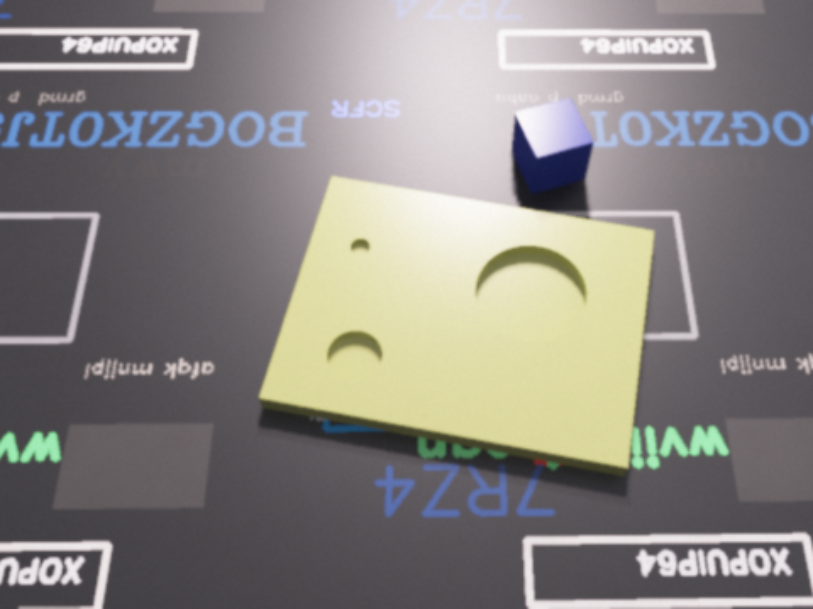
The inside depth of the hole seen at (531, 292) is 0.7 cm.
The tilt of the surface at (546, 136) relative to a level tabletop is 0°.
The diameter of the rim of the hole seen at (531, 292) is 5.2 cm.
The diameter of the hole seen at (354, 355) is 2.5 cm.
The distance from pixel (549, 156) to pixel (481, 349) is 10.2 cm.
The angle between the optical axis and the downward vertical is 29°.
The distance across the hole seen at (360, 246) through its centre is 1.0 cm.
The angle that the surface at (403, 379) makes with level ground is 0°.
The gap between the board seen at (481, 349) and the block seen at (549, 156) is 1.6 cm.
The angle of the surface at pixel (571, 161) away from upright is 0°.
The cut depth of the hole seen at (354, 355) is 0.5 cm.
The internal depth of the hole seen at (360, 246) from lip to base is 0.4 cm.
